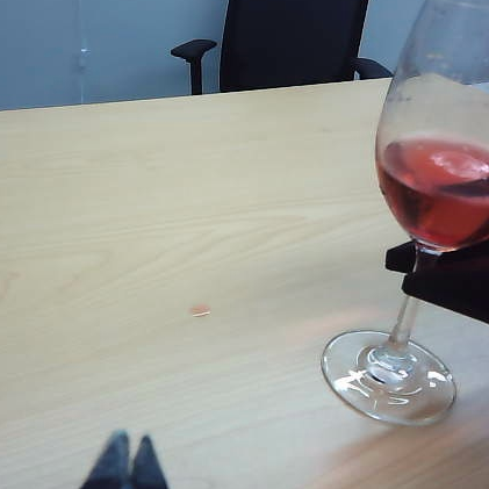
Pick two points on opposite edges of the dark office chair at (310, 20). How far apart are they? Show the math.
Physical size ≈ 46.9 cm
Edge pixels: (224, 28), (364, 16)
Size in pixels = √((364 − 224)² + (28 − 16)²) = 141 px
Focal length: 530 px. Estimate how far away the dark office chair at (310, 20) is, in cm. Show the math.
Distance from the camera = focal length × physical size ÷ size in pixels = 530 × 46.9 ÷ 141 = 176.3 cm
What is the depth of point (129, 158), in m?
0.57
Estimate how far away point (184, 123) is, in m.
0.67
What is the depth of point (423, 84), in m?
0.21
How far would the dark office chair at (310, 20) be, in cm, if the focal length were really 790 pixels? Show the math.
Distance from the camera = focal length × physical size ÷ size in pixels = 790 × 46.9 ÷ 141 = 262.8 cm
